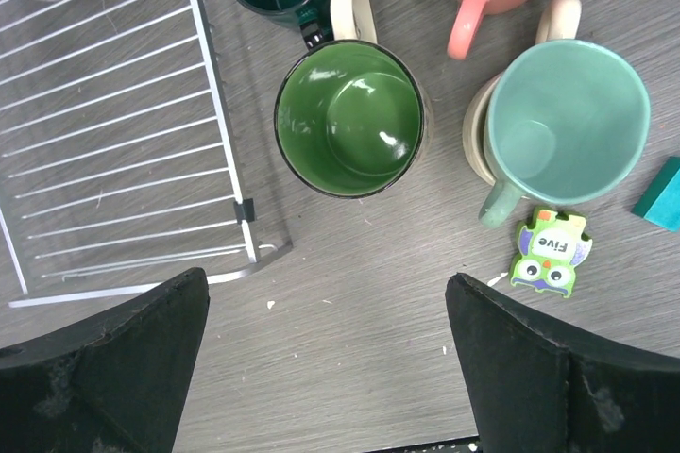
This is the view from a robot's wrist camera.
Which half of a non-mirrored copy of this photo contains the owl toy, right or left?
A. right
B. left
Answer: A
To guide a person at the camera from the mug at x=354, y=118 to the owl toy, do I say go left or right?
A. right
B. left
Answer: A
